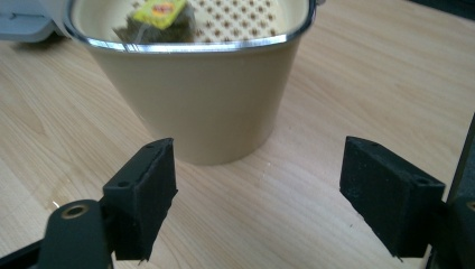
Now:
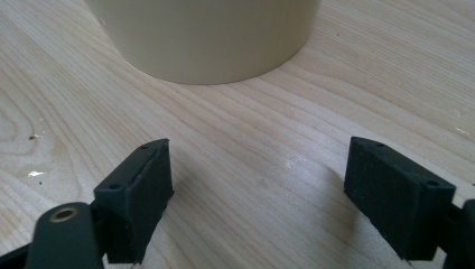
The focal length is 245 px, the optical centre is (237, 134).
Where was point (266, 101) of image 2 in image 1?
[244, 176]
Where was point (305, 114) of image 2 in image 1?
[266, 184]
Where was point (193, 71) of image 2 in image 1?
[203, 160]
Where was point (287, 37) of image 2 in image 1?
[256, 140]
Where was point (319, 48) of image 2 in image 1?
[278, 138]
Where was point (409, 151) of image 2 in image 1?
[321, 207]
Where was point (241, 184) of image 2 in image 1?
[230, 227]
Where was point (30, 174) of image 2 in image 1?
hidden
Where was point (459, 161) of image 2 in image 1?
[347, 212]
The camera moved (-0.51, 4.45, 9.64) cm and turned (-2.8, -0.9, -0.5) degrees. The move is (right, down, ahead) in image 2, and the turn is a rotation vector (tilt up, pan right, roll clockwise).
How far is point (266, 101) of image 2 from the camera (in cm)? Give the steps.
Same point in image 1: (244, 176)
Lens distortion: small
Without the rotation = (244, 176) rotated by (2.8, 0.9, 0.5) degrees = (247, 164)
Disparity in y = 164 - 101 = 63 px
Pixels from centre = 164 - 134 = 30 px
Depth = (focal length * move down - pixels from centre * move ahead) / disparity = (245 * 4.45 - 30 * 9.64) / 63 = (1090.25 - 289.2) / 63 = 801.05 / 63 = 12.7 cm
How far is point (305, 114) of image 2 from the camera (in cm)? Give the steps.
Same point in image 1: (266, 184)
Lens distortion: small
Without the rotation = (266, 184) rotated by (2.8, 0.9, 0.5) degrees = (269, 172)
Disparity in y = 172 - 114 = 58 px
Pixels from centre = 172 - 134 = 38 px
Depth = (focal length * move down - pixels from centre * move ahead) / disparity = (245 * 4.45 - 38 * 9.64) / 58 = (1090.25 - 366.32) / 58 = 723.93 / 58 = 12.5 cm
